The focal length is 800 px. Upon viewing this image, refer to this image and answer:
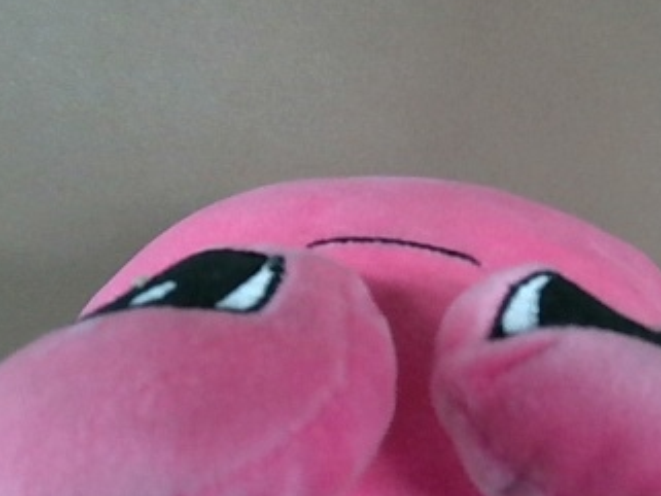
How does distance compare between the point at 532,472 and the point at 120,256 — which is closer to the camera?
the point at 532,472

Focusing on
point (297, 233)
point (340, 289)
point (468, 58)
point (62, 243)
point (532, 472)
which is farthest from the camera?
point (62, 243)

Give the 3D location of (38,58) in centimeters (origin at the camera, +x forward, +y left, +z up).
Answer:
(29.3, 10.0, 6.6)

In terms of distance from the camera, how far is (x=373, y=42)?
27.6 centimetres

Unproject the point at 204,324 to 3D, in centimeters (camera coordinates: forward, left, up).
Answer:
(12.1, 1.8, -1.1)

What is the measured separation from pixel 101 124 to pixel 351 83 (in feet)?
0.288

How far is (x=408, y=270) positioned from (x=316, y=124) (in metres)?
0.132

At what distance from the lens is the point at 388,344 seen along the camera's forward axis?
4.97 inches

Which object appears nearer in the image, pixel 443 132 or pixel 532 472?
pixel 532 472

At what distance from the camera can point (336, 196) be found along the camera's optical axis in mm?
190

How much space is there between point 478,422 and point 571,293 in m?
0.030

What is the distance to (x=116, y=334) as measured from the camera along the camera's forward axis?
4.73 inches

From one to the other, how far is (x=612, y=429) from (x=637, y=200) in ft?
0.576

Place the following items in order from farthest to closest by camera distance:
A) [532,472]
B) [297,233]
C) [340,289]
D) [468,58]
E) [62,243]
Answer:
1. [62,243]
2. [468,58]
3. [297,233]
4. [340,289]
5. [532,472]

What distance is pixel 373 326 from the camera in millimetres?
127

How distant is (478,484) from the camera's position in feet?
0.387

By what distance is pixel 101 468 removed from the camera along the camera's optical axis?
107mm

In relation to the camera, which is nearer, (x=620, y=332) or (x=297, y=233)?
(x=620, y=332)

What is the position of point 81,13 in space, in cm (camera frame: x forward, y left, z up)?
(29.0, 8.5, 8.1)

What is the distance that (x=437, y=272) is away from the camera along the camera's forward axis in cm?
15.8

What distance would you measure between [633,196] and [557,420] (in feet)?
0.577

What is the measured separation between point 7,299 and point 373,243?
0.180 m

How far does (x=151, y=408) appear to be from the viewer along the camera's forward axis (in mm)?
110
